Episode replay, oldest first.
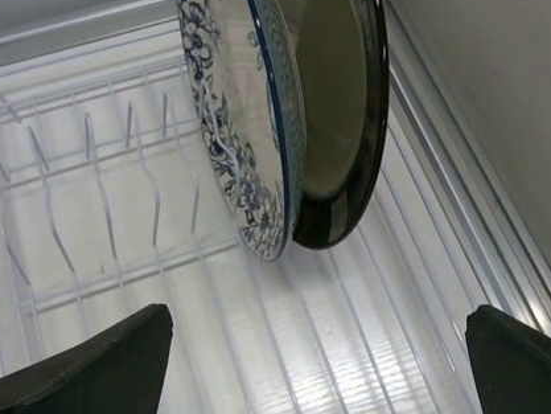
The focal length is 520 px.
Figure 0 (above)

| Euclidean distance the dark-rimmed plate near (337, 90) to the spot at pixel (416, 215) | 17 cm |
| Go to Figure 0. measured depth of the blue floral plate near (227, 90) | 39 cm |
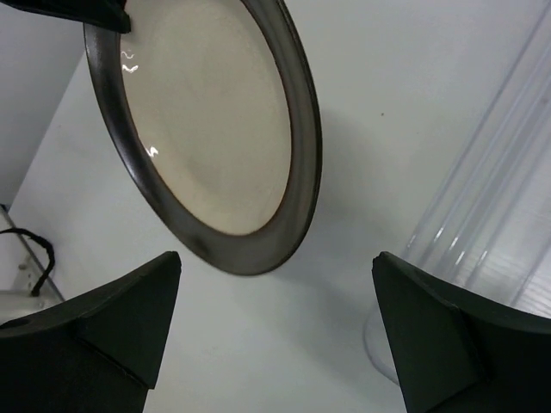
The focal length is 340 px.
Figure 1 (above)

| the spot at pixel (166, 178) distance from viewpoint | 28 cm |
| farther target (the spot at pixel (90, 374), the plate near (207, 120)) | the plate near (207, 120) |
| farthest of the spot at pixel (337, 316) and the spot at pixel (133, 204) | the spot at pixel (133, 204) |
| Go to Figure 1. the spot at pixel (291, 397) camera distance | 30 cm |
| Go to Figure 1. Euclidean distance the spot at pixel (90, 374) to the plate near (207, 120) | 16 cm |
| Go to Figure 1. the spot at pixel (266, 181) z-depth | 18 cm |
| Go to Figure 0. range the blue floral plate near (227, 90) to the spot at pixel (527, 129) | 24 cm |
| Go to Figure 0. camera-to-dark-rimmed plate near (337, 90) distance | 30 cm |
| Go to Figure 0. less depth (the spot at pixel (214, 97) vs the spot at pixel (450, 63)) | the spot at pixel (214, 97) |
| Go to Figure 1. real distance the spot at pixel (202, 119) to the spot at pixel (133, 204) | 32 cm |
